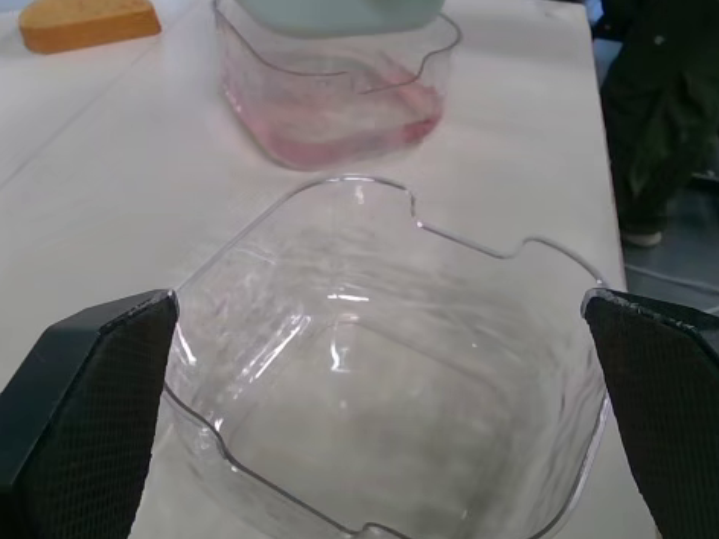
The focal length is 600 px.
<question>I'd like to know the distance between the basin at (x=328, y=113) and point (x=594, y=105). Use a full sentence.</question>
<answer>The distance of the basin at (x=328, y=113) from point (x=594, y=105) is about 26.2cm.</answer>
<question>Depth-wise, the basin at (x=328, y=113) or point (x=594, y=105): which comes first? Use a full sentence.</question>
<answer>In the comparison between the basin at (x=328, y=113) and point (x=594, y=105), the closer to the camera is the basin at (x=328, y=113).</answer>
<question>Could you work out the distance between point (x=693, y=121) and point (x=442, y=419)? Tell me briefly.</question>
<answer>The distance separating point (x=693, y=121) and point (x=442, y=419) is roughly 107.2cm.</answer>
<question>What's the length of the vector from point (x=486, y=439) to point (x=230, y=389)? Use a full sentence.</question>
<answer>The vector from point (x=486, y=439) to point (x=230, y=389) has a length of 11.9cm.</answer>
<question>What's the camera-distance offset of point (x=591, y=159) beyond point (x=262, y=411)? Use a full sentence.</question>
<answer>From the viewpoint, point (x=591, y=159) is farther than point (x=262, y=411) by approximately 18.5cm.</answer>
